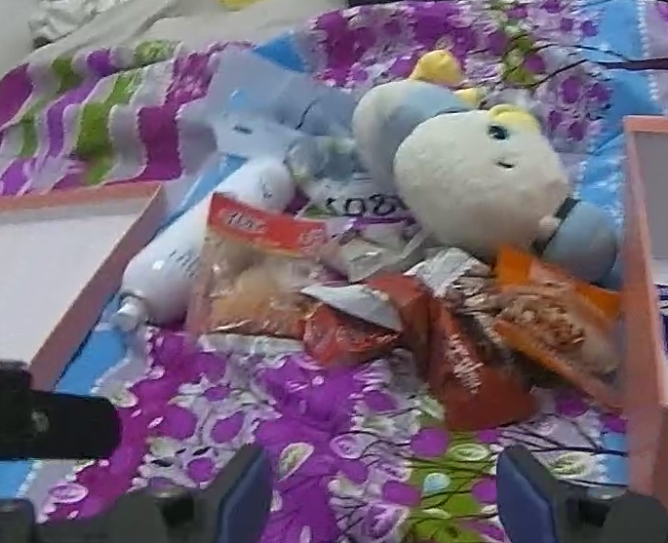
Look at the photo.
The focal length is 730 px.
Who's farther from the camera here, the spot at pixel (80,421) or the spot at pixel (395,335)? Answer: The spot at pixel (395,335)
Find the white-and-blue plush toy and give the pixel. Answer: (479,164)
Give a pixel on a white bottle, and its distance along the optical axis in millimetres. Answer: (189,247), 554 millimeters
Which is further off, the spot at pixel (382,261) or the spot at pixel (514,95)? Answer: The spot at pixel (514,95)
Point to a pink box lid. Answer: (1,280)
